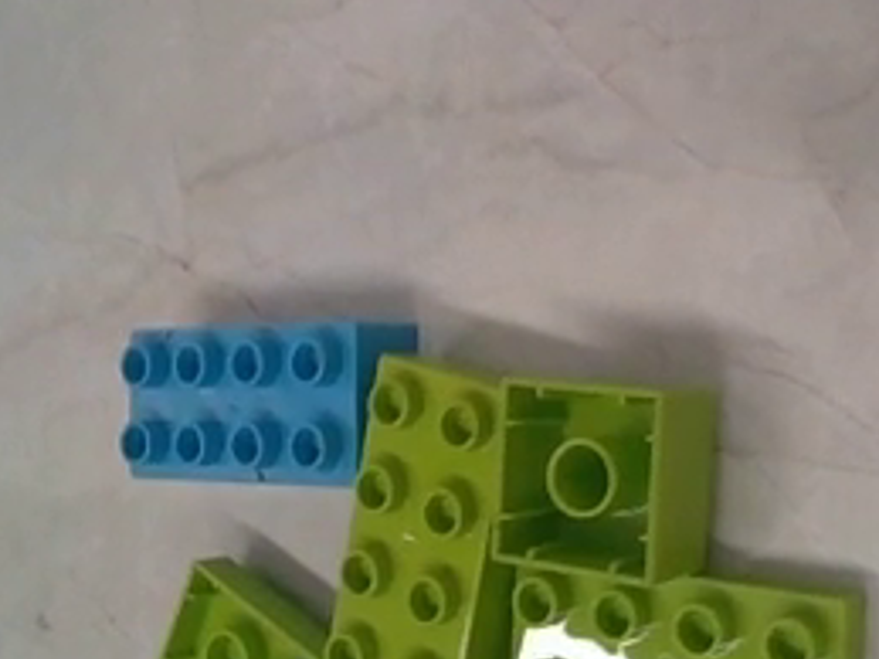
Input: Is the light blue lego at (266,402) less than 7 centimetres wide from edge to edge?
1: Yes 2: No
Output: 1
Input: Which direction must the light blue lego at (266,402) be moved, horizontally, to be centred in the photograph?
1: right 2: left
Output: 1
